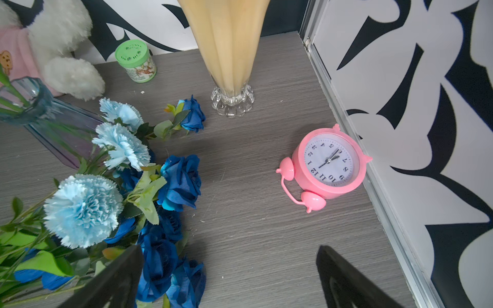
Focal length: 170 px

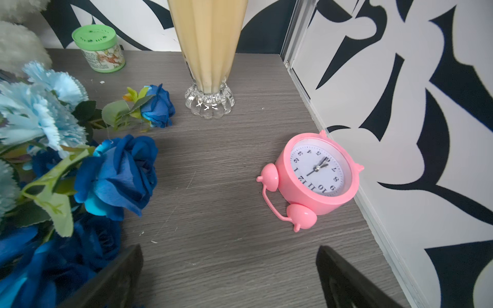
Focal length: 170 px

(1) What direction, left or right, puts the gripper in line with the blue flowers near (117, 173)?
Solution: left
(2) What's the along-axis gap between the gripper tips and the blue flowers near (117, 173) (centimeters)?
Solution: 6.1
